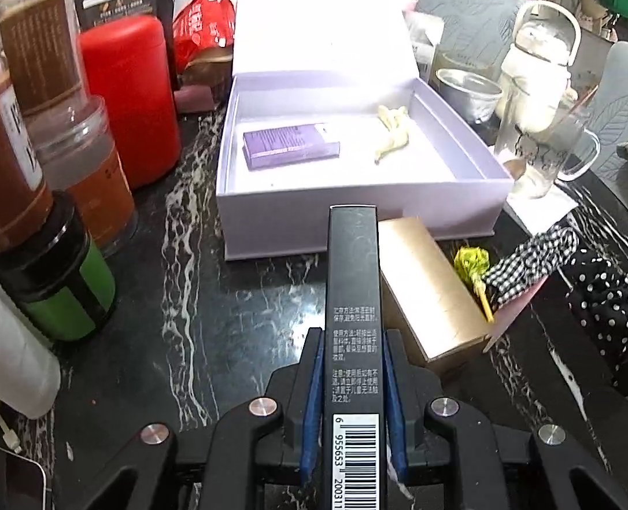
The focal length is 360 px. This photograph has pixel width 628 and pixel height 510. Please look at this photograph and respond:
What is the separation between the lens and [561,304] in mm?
231

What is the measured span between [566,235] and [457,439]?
22.0cm

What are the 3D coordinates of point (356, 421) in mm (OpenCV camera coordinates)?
(11, 47, 93)

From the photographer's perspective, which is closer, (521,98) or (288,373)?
(288,373)

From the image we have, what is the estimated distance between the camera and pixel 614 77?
0.426m

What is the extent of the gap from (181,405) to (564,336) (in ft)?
0.871

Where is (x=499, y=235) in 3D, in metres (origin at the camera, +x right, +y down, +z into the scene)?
(0.163, -0.017, 0.282)

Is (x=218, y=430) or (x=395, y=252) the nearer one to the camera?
(x=218, y=430)

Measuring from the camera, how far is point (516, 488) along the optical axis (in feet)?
0.201

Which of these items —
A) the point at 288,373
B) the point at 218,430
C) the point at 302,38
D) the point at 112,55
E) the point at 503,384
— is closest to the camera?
the point at 218,430

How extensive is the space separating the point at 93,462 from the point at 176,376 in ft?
0.262

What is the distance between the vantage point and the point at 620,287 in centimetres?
11.4

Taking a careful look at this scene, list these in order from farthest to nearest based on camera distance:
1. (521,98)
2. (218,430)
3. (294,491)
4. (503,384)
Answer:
(521,98) → (503,384) → (294,491) → (218,430)

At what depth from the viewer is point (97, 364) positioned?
0.195 m

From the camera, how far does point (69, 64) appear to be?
0.172 meters

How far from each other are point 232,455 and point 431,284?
6.26 inches

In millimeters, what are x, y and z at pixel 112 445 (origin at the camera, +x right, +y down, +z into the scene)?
(-120, 110, 161)

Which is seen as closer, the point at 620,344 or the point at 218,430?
the point at 218,430

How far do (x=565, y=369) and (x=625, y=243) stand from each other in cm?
21.2

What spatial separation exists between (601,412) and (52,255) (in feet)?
1.187

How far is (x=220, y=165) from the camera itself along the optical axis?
0.786ft

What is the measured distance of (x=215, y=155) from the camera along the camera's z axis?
351 millimetres

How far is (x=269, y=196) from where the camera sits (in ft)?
0.728
